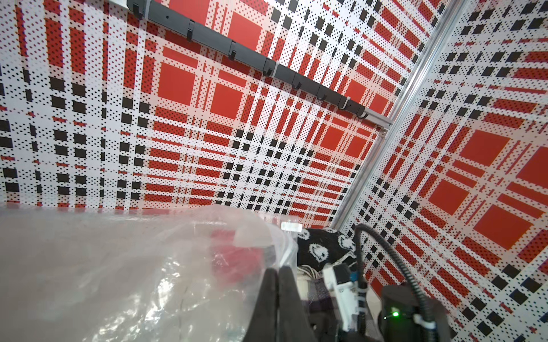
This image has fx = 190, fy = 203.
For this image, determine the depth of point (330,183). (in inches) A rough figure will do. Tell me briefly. Looks like 30 inches.
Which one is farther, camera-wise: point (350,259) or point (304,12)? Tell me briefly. Probably point (350,259).
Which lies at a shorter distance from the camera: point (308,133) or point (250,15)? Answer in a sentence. The closer one is point (250,15).
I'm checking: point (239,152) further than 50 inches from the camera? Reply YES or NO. NO
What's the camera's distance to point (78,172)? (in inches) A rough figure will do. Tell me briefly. About 18 inches.
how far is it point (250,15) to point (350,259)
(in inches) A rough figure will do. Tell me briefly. Around 26 inches.
